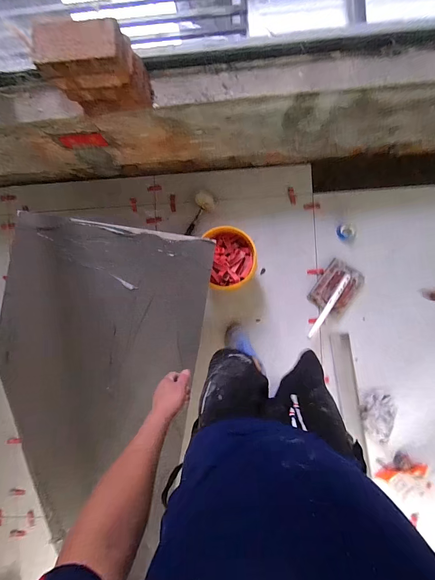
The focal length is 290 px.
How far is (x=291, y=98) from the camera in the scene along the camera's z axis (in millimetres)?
900

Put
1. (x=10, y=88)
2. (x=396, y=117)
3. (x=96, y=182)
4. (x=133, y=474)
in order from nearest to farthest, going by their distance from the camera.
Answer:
(x=133, y=474) → (x=10, y=88) → (x=396, y=117) → (x=96, y=182)

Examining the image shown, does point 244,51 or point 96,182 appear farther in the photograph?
point 96,182

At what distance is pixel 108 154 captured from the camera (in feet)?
3.77

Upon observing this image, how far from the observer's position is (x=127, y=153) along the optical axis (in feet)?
3.76

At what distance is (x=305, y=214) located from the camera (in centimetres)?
133.0

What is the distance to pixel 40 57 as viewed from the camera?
75.1cm

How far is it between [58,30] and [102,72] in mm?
129

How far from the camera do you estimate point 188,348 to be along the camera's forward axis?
0.98m

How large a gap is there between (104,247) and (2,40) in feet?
2.00

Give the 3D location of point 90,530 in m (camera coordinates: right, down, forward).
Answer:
(-0.140, 0.265, 0.315)

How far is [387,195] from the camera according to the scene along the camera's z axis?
1.33m

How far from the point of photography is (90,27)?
72.0 centimetres

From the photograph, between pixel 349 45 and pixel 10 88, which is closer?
pixel 349 45

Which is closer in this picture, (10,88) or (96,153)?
(10,88)

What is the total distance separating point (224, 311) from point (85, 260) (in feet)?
2.08

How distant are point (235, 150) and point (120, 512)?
4.020 feet

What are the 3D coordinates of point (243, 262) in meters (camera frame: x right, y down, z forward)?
(0.106, -0.112, 1.159)

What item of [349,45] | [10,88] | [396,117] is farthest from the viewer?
[396,117]

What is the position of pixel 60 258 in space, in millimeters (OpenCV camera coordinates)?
(-554, -111, 1015)

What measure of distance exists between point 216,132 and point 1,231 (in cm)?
122.4

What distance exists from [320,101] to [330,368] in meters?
1.05

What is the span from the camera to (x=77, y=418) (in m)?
1.00
